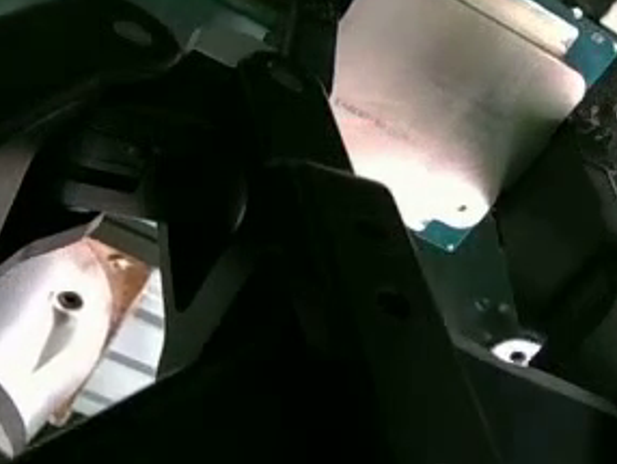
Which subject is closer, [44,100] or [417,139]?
[44,100]

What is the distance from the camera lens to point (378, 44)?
0.444 feet

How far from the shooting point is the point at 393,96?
141mm

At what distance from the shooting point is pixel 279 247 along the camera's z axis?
0.281 feet

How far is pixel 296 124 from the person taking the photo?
101mm

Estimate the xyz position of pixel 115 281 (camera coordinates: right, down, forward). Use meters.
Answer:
(-0.101, 0.025, 0.466)

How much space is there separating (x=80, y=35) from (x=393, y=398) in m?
0.06

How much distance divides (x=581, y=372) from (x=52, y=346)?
0.37 metres

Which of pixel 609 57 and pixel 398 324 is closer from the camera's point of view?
pixel 398 324

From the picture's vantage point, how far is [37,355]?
423 mm

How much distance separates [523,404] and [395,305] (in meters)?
0.02

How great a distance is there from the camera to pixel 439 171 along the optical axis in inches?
5.90

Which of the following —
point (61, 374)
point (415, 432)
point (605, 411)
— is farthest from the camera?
point (61, 374)

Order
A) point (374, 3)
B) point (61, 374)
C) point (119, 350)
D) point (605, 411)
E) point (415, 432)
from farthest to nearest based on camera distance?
1. point (119, 350)
2. point (61, 374)
3. point (374, 3)
4. point (605, 411)
5. point (415, 432)

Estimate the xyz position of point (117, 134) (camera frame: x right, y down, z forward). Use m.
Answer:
(-0.022, -0.012, 0.101)

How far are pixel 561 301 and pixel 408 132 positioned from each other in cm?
3.8

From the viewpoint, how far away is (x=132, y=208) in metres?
0.11

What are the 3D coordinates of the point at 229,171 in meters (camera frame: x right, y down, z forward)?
(-0.009, -0.007, 0.104)

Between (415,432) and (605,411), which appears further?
(605,411)

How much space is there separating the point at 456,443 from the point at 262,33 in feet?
1.01

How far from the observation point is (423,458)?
0.07 metres

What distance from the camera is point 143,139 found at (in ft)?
0.34
